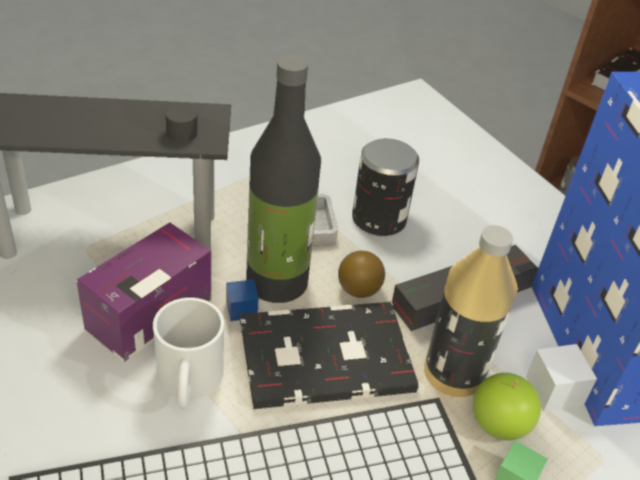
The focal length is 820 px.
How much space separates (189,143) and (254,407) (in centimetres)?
29.4

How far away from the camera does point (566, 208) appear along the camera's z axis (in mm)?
919

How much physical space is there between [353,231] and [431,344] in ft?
0.791

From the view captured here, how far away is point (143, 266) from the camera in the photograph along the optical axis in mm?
879

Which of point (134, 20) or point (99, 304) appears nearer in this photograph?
point (99, 304)

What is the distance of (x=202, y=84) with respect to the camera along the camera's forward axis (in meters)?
2.811

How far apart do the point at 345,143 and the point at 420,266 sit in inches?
10.51

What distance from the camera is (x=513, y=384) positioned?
0.825 m

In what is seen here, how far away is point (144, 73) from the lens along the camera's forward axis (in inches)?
111.45

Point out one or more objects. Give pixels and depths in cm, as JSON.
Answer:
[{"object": "bottle", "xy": [472, 316], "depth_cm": 80.1}]

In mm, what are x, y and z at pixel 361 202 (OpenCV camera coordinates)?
(53, -48, 1042)

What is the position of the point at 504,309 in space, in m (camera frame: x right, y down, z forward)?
(0.181, 0.068, 0.800)

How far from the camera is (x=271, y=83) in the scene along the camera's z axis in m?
2.853

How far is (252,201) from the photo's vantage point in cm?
88.3

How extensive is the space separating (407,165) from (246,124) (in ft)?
5.636

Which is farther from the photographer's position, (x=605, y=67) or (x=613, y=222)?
(x=605, y=67)

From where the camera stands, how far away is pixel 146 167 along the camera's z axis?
1131 millimetres
